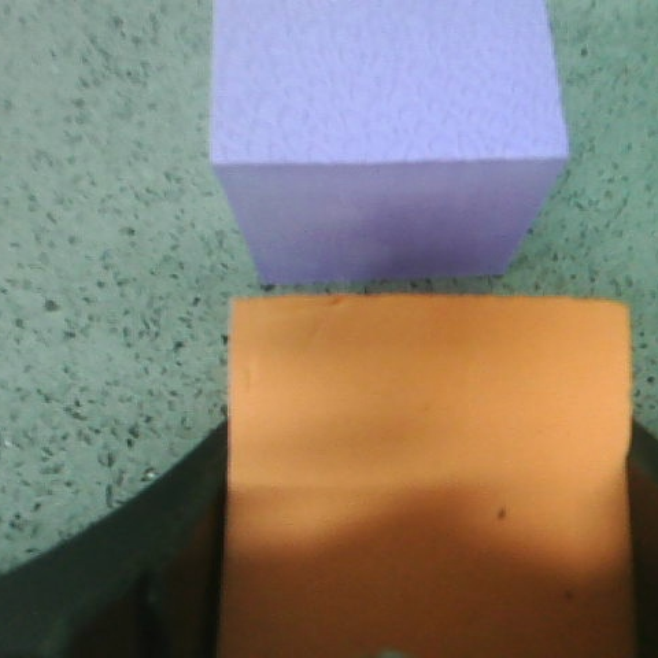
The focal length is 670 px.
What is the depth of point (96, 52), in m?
0.184
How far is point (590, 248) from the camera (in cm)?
17.6
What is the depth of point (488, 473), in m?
0.093
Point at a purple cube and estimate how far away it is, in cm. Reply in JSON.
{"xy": [390, 137], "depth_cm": 11.4}
